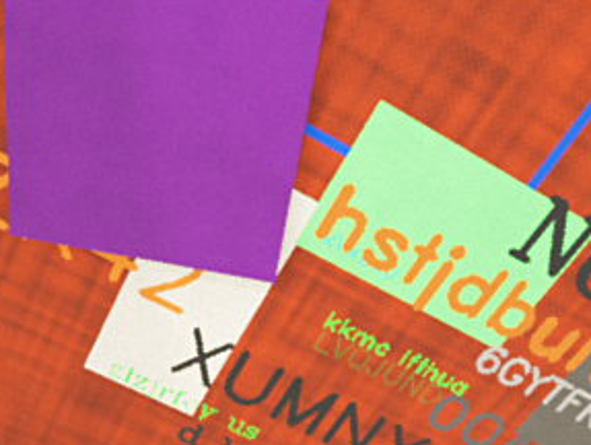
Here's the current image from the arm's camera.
Query: Checking: how far is the spot at pixel [227, 141] from the spot at pixel [515, 380]?
Options: 0.128m | 0.251m
Result: 0.128m
Query: How far does the tile near [153, 108] lie from the point of view of this shot?
Options: 0.091m | 0.196m
Result: 0.196m
Query: Of the two, the spot at pixel [515, 380] and the spot at pixel [7, 87], which is closest to the camera?
Options: the spot at pixel [7, 87] | the spot at pixel [515, 380]
Result: the spot at pixel [7, 87]
Query: How far do you reckon the spot at pixel [268, 54] is from the tile near [153, 108]?
Options: 0.115m | 0.054m | 0.037m | 0.079m
Result: 0.037m
Query: Q: distance between the spot at pixel [396, 190] and the spot at pixel [7, 87]?
Options: 0.277m | 0.076m | 0.180m | 0.117m
Result: 0.117m
Query: Could you estimate how far the spot at pixel [268, 54] is from the camera?
Options: 0.096m | 0.188m
Result: 0.188m
Query: How far is the spot at pixel [396, 190] from where the picture was taken?
Options: 0.823m | 0.204m | 0.410m | 1.651m
Result: 0.204m
Query: Give me the range from the camera to the spot at pixel [227, 141].
Options: 0.114m | 0.198m | 0.343m | 0.066m
Result: 0.198m
